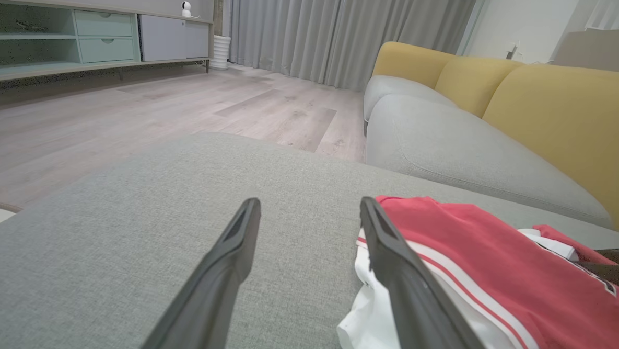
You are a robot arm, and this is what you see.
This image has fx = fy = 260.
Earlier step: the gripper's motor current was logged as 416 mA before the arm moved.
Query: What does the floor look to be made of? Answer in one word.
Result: Wood
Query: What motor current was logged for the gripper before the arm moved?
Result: 416 mA
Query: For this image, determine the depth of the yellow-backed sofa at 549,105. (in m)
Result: 0.98
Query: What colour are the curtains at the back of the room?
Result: Grey
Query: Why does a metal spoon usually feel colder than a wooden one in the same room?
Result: Metal conducts heat away from your hand faster than wood does.
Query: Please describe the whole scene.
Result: The view is of a living room, with two dark gripper fingers reaching over a grey fabric surface that has a red and white piece of cloth on it. A sofa stands on the right and a low cabinet with drawers is at the far left. Long curtains hang at the back of the room.
